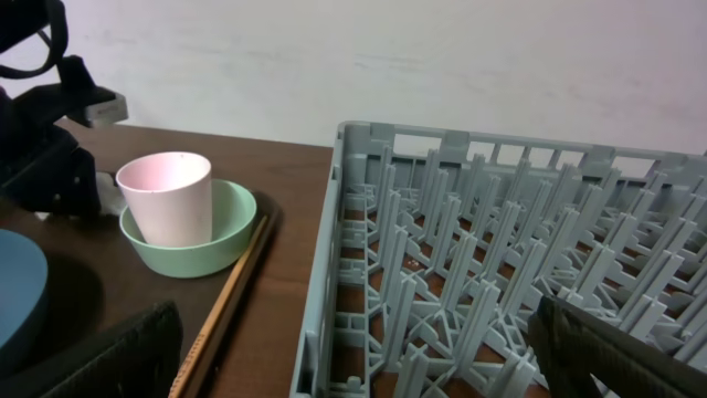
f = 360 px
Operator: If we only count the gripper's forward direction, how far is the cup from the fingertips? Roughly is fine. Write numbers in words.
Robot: Two hundred thirty-seven millimetres
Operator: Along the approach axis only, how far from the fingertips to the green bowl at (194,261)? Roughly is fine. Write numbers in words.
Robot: One hundred eighty-two millimetres
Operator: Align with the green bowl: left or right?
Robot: Left
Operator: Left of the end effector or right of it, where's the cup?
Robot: Left
